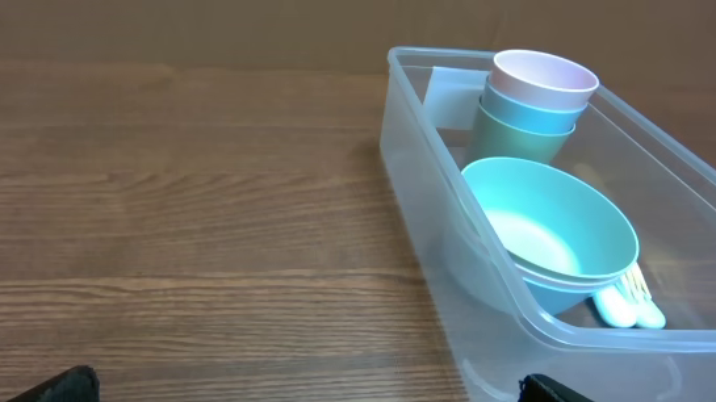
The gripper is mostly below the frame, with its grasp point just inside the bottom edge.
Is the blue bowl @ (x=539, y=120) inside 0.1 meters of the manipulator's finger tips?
No
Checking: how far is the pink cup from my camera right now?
~0.320 meters
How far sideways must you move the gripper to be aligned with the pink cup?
Right: 0.195 meters
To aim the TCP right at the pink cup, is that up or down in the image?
Up
